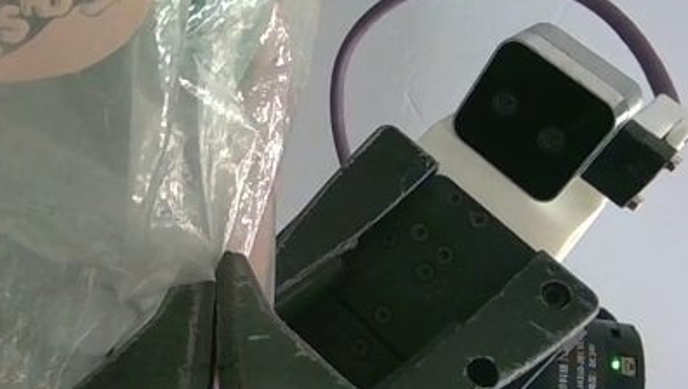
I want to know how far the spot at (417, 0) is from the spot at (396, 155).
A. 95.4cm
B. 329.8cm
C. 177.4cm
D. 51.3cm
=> D
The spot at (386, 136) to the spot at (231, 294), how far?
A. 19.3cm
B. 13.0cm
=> B
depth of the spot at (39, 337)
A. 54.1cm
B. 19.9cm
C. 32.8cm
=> C
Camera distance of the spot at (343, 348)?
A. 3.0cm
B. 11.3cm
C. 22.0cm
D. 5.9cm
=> C
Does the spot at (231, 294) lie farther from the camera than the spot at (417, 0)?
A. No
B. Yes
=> A
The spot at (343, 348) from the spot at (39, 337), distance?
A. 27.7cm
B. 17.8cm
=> B
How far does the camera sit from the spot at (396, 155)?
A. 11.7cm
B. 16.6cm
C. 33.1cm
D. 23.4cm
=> D
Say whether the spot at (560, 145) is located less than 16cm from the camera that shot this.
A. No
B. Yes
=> A
